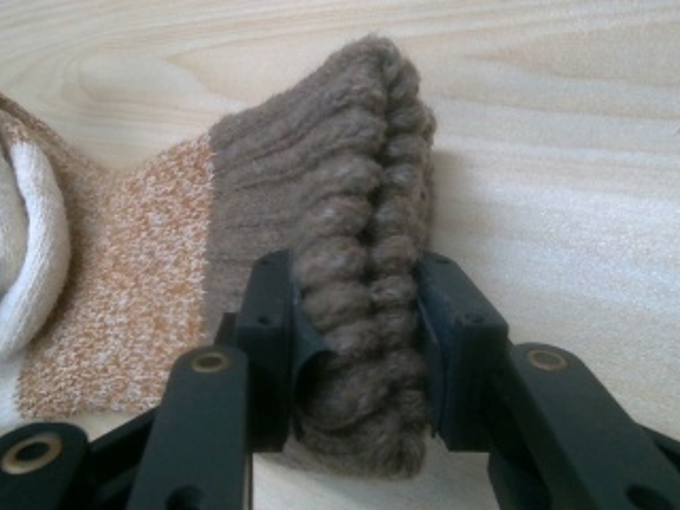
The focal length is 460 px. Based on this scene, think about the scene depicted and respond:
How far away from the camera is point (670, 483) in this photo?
0.048 meters

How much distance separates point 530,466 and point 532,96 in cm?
9.0

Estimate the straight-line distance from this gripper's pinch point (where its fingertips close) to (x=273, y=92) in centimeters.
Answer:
8.2

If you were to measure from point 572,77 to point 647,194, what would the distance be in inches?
1.31

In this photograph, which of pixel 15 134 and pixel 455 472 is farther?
pixel 15 134

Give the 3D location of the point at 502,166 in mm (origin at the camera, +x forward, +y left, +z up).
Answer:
(117, -40, 22)

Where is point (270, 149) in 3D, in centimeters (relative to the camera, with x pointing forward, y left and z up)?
(9.1, 1.4, 2.1)

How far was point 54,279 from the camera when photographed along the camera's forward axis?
142 mm

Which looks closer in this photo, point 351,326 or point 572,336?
point 351,326

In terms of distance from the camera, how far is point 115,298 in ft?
0.472

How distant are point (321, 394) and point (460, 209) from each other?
68 millimetres

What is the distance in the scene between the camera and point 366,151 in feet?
0.249

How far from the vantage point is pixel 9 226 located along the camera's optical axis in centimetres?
13.7

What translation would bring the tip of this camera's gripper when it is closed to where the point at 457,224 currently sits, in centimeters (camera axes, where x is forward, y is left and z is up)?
(0.6, -2.9, 1.6)

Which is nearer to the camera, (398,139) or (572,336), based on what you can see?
(398,139)

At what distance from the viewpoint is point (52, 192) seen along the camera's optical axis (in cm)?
14.5

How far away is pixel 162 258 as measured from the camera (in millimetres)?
139

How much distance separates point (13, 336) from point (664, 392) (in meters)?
0.172

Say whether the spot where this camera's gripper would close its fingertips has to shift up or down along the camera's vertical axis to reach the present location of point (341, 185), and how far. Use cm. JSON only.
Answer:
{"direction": "up", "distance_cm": 2.0}

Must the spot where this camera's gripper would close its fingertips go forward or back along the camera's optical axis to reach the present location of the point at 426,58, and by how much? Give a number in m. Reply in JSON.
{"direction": "forward", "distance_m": 0.021}

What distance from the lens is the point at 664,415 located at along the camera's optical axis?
0.305 ft

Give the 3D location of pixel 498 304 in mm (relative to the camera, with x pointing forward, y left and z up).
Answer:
(111, -37, -12)

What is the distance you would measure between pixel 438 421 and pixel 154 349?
9.3 centimetres

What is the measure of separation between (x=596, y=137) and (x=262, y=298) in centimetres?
8.5

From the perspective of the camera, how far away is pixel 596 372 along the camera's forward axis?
9.9 cm

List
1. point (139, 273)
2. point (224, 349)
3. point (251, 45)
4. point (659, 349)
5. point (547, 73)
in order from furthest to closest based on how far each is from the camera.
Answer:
1. point (251, 45)
2. point (139, 273)
3. point (547, 73)
4. point (659, 349)
5. point (224, 349)

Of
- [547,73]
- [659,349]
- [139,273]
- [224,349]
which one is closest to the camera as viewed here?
[224,349]
